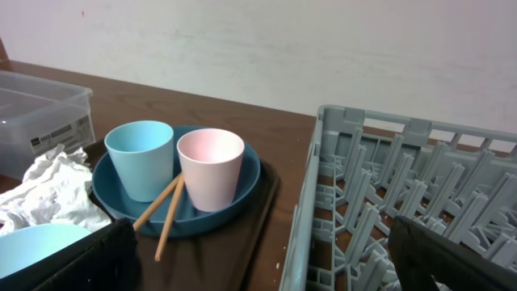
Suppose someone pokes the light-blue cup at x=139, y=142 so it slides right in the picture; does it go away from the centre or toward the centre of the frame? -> Toward the centre.
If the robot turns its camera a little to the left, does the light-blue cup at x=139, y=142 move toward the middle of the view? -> Yes.
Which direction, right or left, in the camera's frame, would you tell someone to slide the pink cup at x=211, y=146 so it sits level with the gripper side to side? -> Right.
